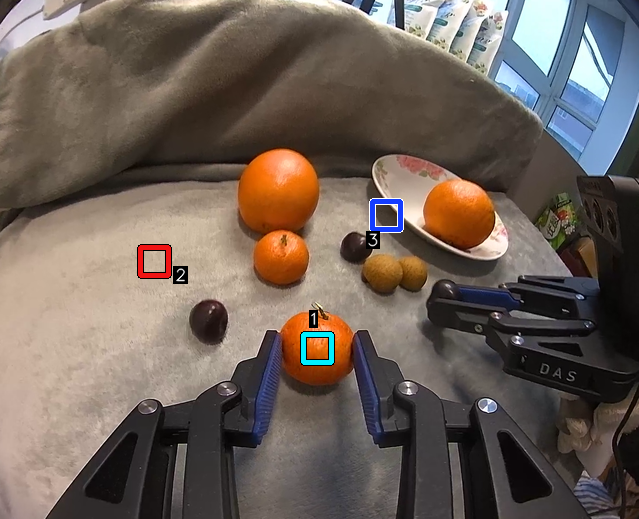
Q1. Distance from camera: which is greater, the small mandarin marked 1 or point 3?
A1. The more distant is point 3.

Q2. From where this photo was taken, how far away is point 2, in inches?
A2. That's 6.5 inches.

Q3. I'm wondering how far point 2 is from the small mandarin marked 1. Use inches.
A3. The distance is about 5.2 inches.

